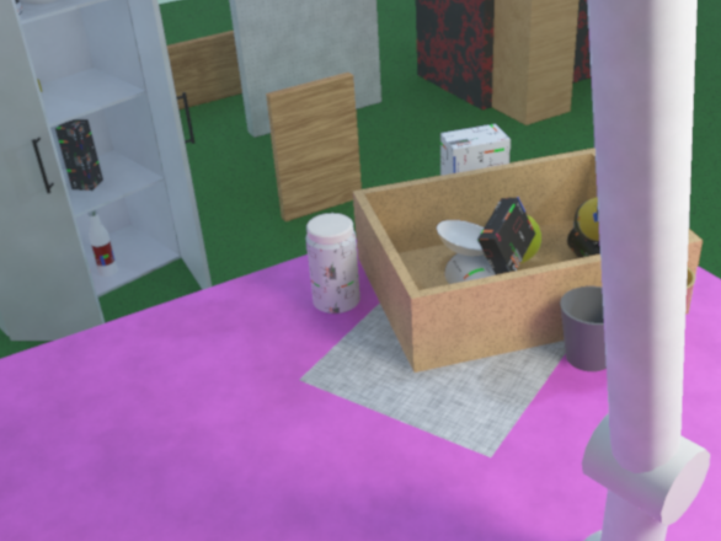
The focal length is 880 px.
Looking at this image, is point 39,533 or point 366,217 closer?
point 39,533

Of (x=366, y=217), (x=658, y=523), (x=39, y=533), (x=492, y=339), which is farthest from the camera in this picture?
(x=366, y=217)

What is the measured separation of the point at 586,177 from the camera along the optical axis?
4.635 ft

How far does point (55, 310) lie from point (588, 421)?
1.812 m

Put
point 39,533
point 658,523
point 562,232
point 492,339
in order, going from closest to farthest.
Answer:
point 658,523 < point 39,533 < point 492,339 < point 562,232

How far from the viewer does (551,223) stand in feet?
4.736

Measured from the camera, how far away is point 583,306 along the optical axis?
115.7 cm

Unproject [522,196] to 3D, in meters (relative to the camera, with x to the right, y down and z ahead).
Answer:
(0.258, -0.119, 1.400)

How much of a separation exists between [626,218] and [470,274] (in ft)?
2.186

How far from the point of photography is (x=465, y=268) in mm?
1236

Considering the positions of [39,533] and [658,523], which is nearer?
[658,523]

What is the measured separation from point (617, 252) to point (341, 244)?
2.163ft

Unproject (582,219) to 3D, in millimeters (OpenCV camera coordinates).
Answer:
(312, -72, 1237)

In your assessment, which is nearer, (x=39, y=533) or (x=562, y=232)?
(x=39, y=533)

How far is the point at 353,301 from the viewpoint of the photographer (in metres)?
1.271

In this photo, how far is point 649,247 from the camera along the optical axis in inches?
22.34

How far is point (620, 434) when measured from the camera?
28.14 inches

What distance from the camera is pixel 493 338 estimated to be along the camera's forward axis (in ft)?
3.799

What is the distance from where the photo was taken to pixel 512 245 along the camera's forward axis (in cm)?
119.9

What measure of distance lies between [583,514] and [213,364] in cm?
52.6

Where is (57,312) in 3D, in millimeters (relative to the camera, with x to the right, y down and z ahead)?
(-861, 120, 2472)

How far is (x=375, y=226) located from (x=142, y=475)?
46.4 centimetres

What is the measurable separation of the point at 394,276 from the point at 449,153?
299 mm
